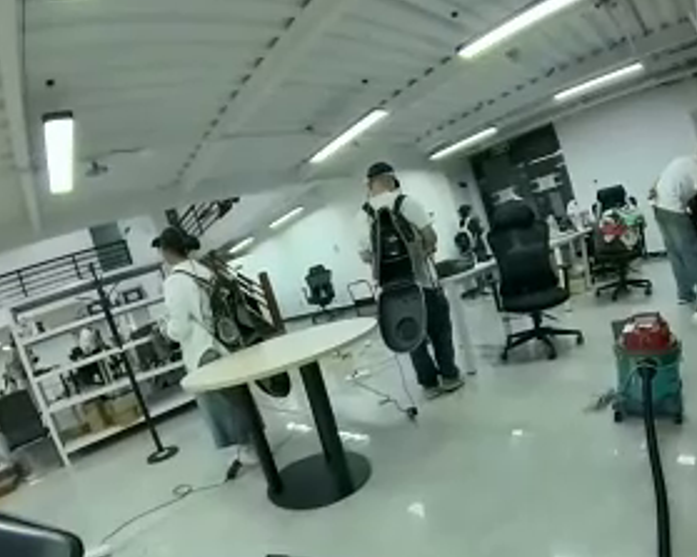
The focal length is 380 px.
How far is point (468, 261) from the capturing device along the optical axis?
323.7 cm

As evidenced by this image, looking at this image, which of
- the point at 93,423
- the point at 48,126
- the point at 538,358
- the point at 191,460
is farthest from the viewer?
the point at 93,423

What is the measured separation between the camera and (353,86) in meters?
4.154

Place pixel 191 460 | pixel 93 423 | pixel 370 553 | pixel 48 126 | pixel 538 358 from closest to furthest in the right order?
pixel 370 553
pixel 48 126
pixel 191 460
pixel 538 358
pixel 93 423

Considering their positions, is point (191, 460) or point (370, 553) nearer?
point (370, 553)

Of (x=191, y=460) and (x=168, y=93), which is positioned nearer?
(x=191, y=460)

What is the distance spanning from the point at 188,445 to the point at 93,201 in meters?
3.367

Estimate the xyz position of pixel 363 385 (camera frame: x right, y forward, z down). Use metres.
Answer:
(0.154, 3.352, 0.955)

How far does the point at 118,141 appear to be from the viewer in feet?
10.635

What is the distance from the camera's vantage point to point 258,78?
10.450 ft

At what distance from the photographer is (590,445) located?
60.68 inches

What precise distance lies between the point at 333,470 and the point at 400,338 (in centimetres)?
100.6

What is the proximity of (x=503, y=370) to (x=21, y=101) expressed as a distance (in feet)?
12.759

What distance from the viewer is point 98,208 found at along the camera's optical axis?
4.191 meters

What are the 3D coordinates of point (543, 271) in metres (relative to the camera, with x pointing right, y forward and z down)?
(1.641, 3.200, -0.109)

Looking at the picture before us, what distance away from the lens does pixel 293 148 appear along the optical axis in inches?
202.72

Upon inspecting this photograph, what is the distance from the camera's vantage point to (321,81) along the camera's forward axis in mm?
3834

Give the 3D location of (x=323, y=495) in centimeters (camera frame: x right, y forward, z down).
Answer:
(-8.9, 163.9, 104.4)

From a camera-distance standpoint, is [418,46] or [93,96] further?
[418,46]

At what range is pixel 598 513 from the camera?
43.58 inches

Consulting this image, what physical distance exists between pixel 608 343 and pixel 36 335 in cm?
537.7

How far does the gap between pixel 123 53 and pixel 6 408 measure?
143.34 inches

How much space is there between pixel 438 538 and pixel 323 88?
4.110m
